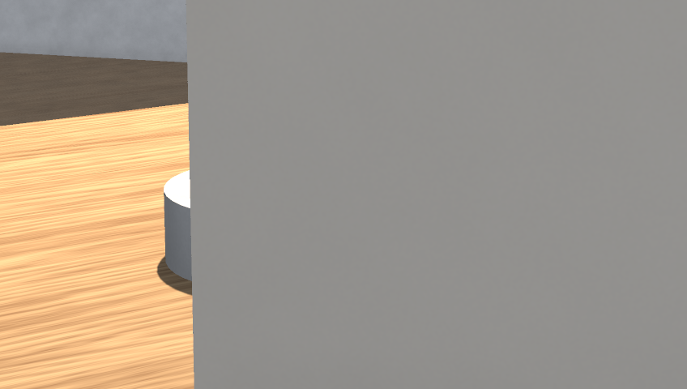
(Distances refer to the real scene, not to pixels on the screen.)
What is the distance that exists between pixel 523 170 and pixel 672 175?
0.02 metres

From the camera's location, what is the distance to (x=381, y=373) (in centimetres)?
23.8

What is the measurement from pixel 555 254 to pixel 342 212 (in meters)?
0.03

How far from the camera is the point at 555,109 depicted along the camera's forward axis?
0.22 m

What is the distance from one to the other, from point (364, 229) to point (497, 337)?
0.03 m

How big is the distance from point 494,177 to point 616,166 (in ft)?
0.06

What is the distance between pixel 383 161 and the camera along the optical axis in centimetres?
22.8

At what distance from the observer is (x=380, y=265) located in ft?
0.76

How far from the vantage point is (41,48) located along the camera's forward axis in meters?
4.11

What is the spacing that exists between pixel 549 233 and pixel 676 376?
0.093 ft

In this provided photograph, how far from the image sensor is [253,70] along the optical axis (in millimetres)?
229

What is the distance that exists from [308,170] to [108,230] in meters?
0.20

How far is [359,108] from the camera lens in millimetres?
227

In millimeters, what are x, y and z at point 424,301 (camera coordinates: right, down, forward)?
(12, 16, 233)

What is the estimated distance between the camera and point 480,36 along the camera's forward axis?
0.718ft

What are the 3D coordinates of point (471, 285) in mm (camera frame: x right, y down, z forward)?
(19, 14, 230)

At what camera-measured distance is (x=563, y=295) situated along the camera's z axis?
226mm

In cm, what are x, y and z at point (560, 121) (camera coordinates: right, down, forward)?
(3.1, -1.0, 21.9)
